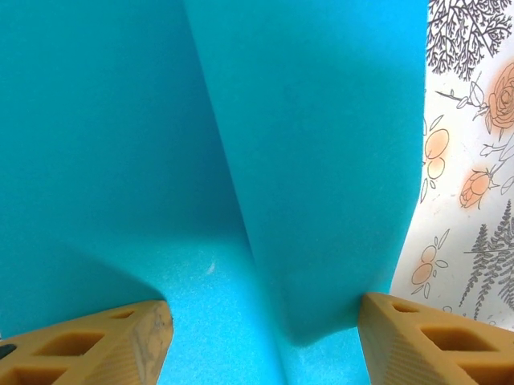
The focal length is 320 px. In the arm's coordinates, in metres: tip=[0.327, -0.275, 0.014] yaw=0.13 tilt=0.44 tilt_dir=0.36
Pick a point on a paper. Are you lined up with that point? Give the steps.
Paper: pixel (455, 265)
Going straight down, the gripper lands at: (252, 298)
Gap right in the image ~ 0.111 m
Gap up in the image ~ -0.023 m (as if seen from straight overhead; perspective puts the point's pixel above the landing spot)
Image right, in the arm's axes = (cos(yaw), sin(yaw)) = (cos(0.13), sin(0.13)) = (0.992, 0.130)
Image up, in the arm's axes = (-sin(yaw), cos(yaw)) = (-0.130, 0.992)
Move = gap right * image right + gap up * image up = 0.111 * (0.992, 0.130) + (-0.023) * (-0.130, 0.992) = (0.113, -0.008) m
New position = tip + move = (0.327, -0.275) + (0.113, -0.008) = (0.440, -0.283) m
Distance to move = sqrt(0.113**2 + (-0.008)**2) = 0.113 m
Lined up (within 0.02 m)? 0.113 >= 0.02, so no
